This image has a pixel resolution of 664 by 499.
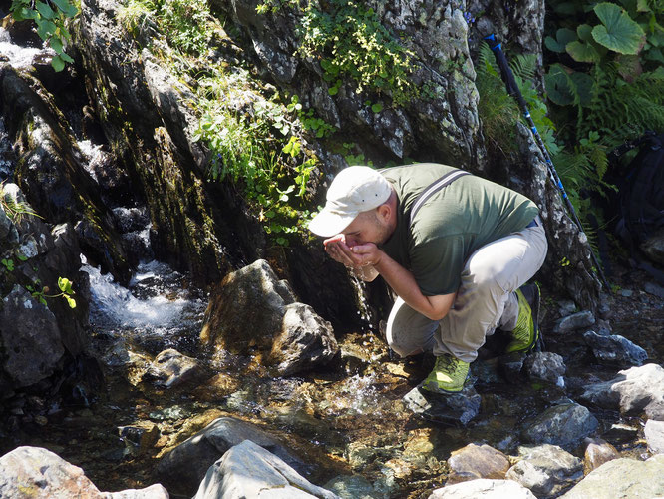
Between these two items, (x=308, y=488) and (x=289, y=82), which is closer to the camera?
(x=308, y=488)

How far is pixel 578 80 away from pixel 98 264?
6639 mm

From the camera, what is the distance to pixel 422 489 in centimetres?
401

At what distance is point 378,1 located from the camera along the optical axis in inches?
230

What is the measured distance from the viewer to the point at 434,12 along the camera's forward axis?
5.94 metres

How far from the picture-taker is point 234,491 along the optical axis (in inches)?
114

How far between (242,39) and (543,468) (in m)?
5.19

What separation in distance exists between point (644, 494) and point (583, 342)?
252 cm

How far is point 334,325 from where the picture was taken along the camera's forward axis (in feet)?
20.0

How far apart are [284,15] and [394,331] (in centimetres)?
337

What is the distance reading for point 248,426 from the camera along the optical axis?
421 centimetres

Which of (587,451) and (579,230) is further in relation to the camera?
(579,230)

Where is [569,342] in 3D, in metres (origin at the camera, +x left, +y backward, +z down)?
(-2.41, -5.97, 0.95)

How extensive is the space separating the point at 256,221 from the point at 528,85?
3.60 meters

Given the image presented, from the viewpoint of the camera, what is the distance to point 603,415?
479cm

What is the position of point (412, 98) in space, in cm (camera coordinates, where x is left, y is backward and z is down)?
(-79, -580, -149)

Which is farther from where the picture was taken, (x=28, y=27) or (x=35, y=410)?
(x=28, y=27)

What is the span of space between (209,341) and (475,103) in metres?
3.57

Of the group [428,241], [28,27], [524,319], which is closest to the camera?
[428,241]

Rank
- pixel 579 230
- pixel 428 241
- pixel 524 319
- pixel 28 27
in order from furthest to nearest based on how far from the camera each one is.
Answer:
pixel 28 27 > pixel 579 230 > pixel 524 319 > pixel 428 241

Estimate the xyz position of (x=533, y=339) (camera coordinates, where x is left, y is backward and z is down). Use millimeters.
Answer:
(-1851, -5398, 827)

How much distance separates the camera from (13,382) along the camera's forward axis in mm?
4480

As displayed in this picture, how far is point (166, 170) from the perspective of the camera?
6.81 meters
